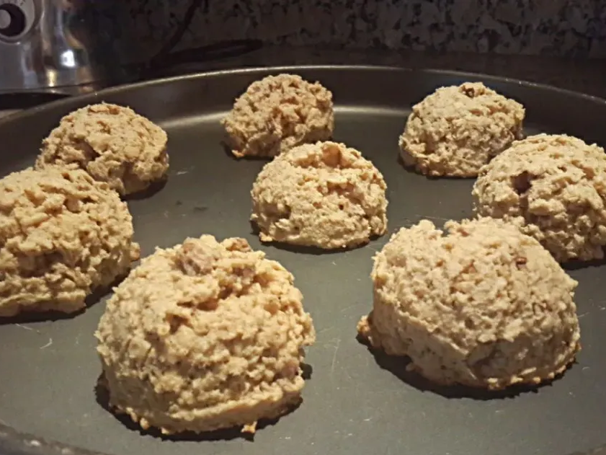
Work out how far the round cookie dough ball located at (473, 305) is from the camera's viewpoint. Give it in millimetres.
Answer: 306 millimeters.
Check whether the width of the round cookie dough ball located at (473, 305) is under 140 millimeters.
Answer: Yep.
